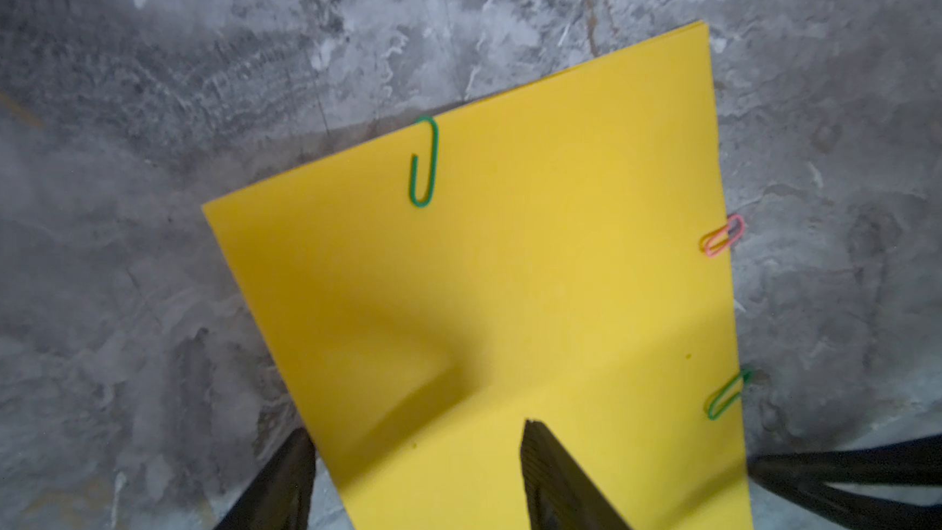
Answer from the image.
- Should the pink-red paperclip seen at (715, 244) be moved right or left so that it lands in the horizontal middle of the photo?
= left
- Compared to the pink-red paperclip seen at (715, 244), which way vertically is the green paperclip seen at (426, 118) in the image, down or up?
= up
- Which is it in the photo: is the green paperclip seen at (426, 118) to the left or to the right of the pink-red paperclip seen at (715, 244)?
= left
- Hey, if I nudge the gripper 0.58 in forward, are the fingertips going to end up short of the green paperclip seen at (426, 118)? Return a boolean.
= True
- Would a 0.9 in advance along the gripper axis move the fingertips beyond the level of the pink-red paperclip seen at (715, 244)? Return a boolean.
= False
